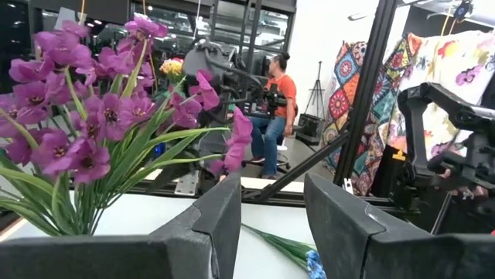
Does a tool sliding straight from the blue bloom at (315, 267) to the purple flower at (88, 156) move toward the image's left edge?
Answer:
Yes
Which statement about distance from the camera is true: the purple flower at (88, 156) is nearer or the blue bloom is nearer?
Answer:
The purple flower is nearer
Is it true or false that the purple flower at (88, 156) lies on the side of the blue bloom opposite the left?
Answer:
False
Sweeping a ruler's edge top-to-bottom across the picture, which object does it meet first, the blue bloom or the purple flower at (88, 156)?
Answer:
The purple flower
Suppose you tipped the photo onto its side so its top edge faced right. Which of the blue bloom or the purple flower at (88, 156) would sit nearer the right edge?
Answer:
The purple flower
